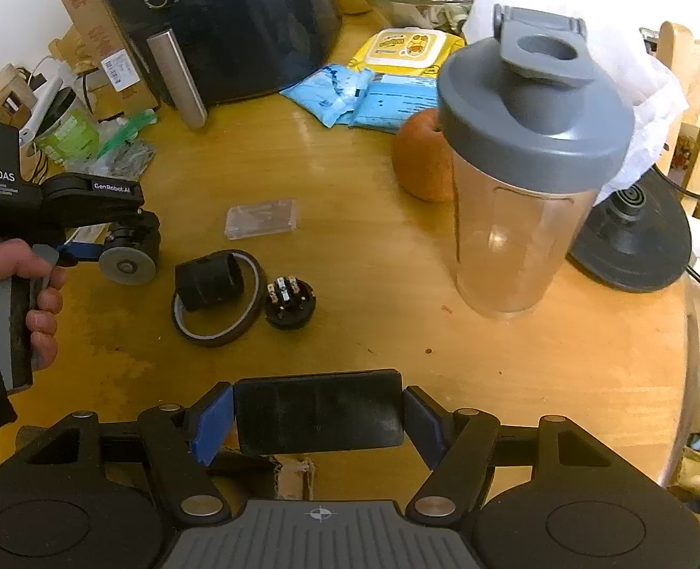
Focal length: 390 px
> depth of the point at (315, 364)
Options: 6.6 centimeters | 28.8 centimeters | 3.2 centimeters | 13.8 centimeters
28.8 centimeters
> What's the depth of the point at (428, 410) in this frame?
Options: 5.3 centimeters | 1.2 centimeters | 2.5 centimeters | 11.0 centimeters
11.0 centimeters
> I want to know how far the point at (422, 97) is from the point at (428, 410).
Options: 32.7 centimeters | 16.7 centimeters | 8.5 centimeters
32.7 centimeters
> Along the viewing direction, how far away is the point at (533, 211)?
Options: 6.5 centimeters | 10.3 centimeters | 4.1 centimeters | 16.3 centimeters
16.3 centimeters
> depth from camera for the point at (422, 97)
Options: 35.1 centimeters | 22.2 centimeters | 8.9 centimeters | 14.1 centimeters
35.1 centimeters
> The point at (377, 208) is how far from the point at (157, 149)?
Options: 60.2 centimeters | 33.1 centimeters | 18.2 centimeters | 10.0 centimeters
33.1 centimeters
